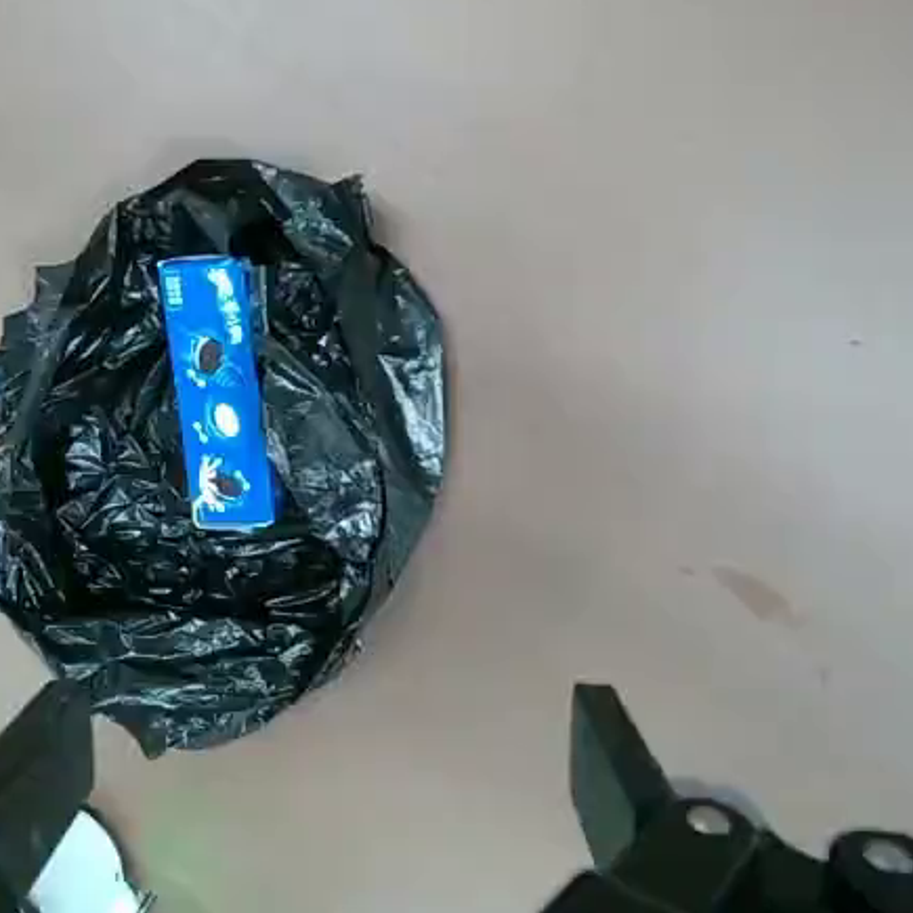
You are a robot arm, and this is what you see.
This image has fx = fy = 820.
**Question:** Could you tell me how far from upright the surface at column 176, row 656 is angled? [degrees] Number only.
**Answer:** 49

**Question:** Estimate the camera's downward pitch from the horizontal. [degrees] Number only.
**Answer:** 72

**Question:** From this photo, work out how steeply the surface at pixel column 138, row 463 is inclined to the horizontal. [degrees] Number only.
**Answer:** 3

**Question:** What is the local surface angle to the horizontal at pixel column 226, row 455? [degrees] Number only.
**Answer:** 3

